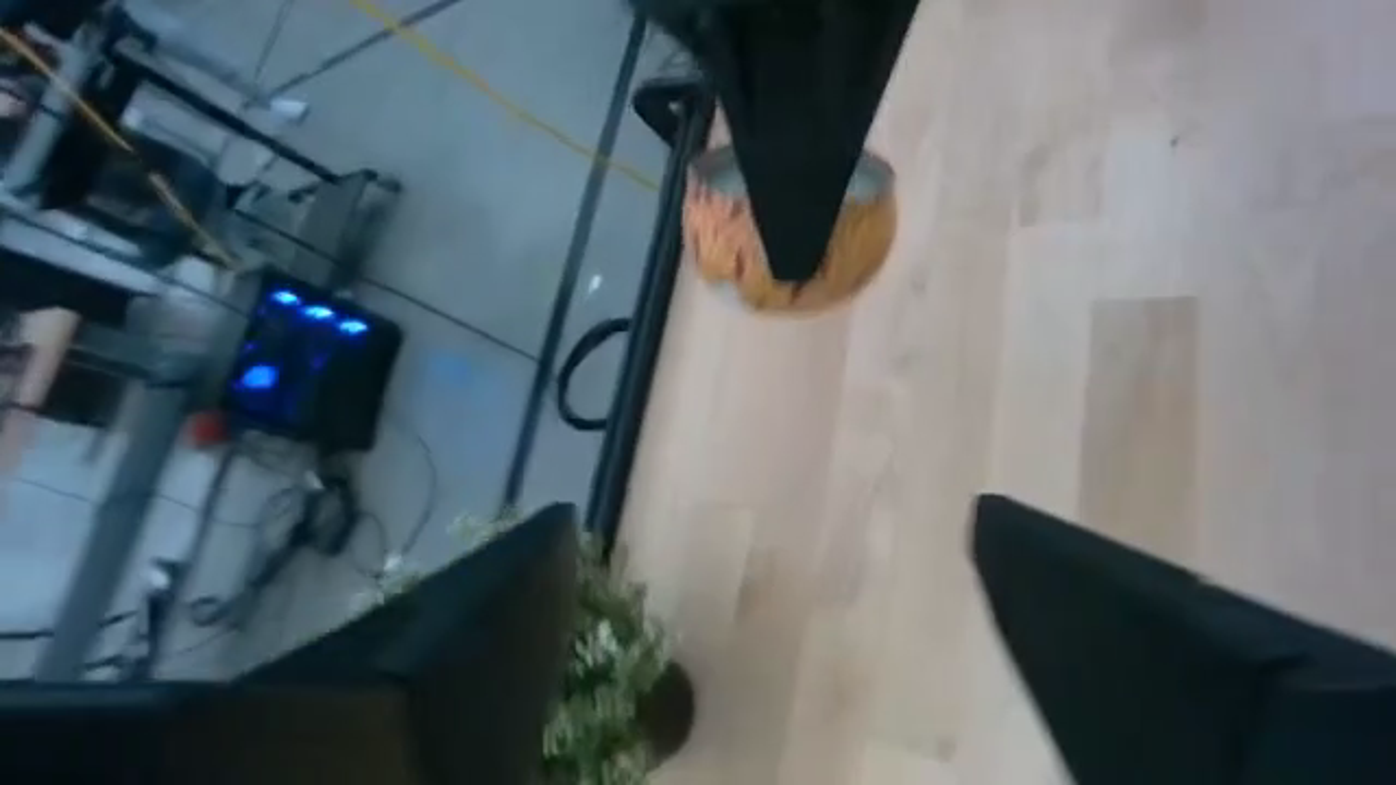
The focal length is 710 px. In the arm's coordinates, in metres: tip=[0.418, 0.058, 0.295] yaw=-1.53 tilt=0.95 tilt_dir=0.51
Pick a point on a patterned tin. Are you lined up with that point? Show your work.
Patterned tin: pixel (856, 236)
Going straight down, the gripper lands at: (1059, 676)
Error right in the picture ≈ 0.002 m
Error up in the picture ≈ 0.094 m
Picture right, in the arm's axes = (cos(yaw), sin(yaw)) = (cos(-1.53), sin(-1.53)) = (0.041, -0.999)
Picture up, in the arm's axes = (-sin(yaw), cos(yaw)) = (0.999, 0.041)
Move = error right × picture right + error up × picture up = 0.002 × (0.041, -0.999) + 0.094 × (0.999, 0.041) = (0.094, 0.002) m
Target = tip + move = (0.418, 0.058) + (0.094, 0.002) = (0.512, 0.060) m
Length of the move = √(0.094² + 0.002²) = 0.094 m
Lined up (within 0.02 m)? 0.094 ≥ 0.02, so no
